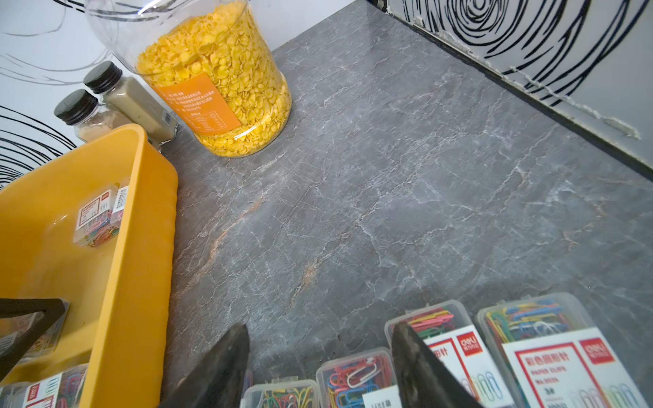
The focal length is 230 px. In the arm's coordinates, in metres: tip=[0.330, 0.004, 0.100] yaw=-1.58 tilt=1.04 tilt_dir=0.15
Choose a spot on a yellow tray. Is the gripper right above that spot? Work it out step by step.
Yellow tray: pixel (112, 279)
Spot straight below the gripper: (352, 343)
Error right in the picture ~ -0.168 m
Error up in the picture ~ 0.036 m
Picture right, in the arm's axes = (cos(yaw), sin(yaw)) = (cos(-1.58), sin(-1.58)) = (-0.009, -1.000)
Picture up, in the arm's axes = (-sin(yaw), cos(yaw)) = (1.000, -0.009)
Move = error right * picture right + error up * picture up = -0.168 * (-0.009, -1.000) + 0.036 * (1.000, -0.009) = (0.038, 0.168) m
New position = tip + move = (0.330, 0.004) + (0.038, 0.168) = (0.368, 0.172) m
Length of the move = sqrt(0.038**2 + 0.168**2) = 0.172 m
Lined up (within 0.02 m)? 0.172 >= 0.02, so no
